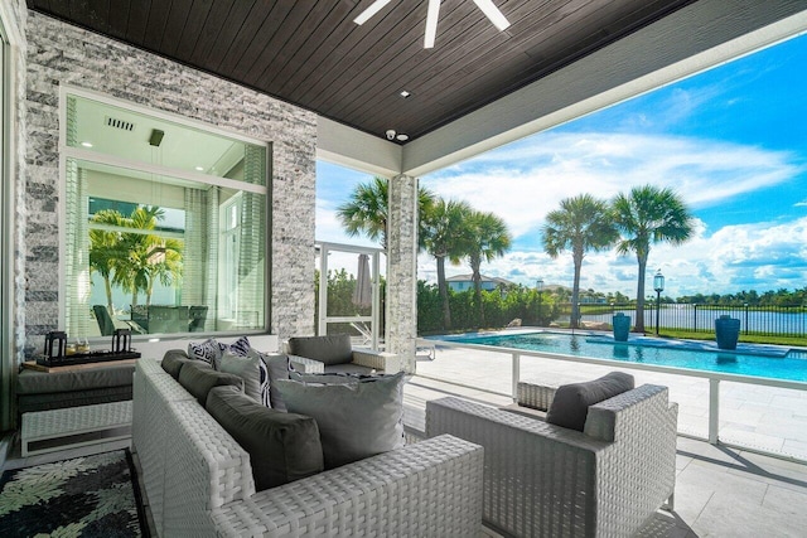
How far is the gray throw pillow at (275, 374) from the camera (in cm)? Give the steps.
Endpoints: (275, 354), (285, 410)
Actual size ≈ 31.0 cm
Size in pixels = √((285 − 275)² + (410 − 354)²) = 57 px
Focal length ≈ 390 px
Distance = focal length × actual size / size in pixels = 390 × 31.0 / 57 = 212.1 cm
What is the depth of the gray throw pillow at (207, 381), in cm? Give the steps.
Endpoints: (181, 366), (242, 391)
Actual size ≈ 29.6 cm
Size in pixels = √((242 − 181)² + (391 − 366)²) = 66 px
Distance = focal length × actual size / size in pixels = 390 × 29.6 / 66 = 174.9 cm
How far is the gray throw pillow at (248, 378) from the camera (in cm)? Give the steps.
Endpoints: (216, 362), (262, 402)
Actual size ≈ 30.0 cm
Size in pixels = √((262 − 216)² + (402 − 362)²) = 61 px
Distance = focal length × actual size / size in pixels = 390 × 30.0 / 61 = 191.8 cm
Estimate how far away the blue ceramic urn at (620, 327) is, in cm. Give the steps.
Endpoints: (621, 312), (621, 342)
Actual size ≈ 35.5 cm
Size in pixels = 342 − 312 = 30 px
Distance = focal length × actual size / size in pixels = 390 × 35.5 / 30 = 461.5 cm
